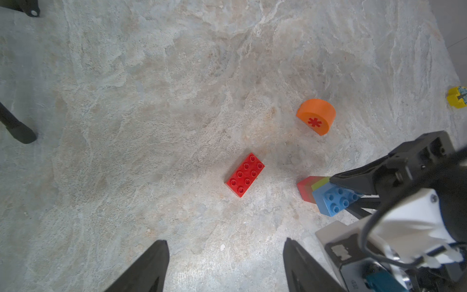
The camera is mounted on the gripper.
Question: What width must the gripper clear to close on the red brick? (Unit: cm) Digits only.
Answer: 3.2

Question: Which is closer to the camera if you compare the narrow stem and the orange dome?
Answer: narrow stem

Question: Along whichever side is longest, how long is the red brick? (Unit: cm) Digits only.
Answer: 6.2

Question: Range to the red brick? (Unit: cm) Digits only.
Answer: 25.4

